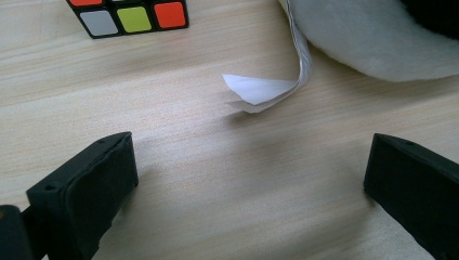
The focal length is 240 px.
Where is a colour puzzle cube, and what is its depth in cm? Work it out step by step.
Position in the image: (130, 16)
Opposite edges: (79, 19), (187, 19)
Size in the image = 187 - 79 = 108 px
Physical size ≈ 5.5 cm
Depth = focal length · physical size / size in the image = 240 · 5.5 / 108 = 12.2 cm
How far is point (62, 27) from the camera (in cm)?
13.6
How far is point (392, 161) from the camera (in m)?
0.07
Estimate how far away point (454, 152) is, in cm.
10.3
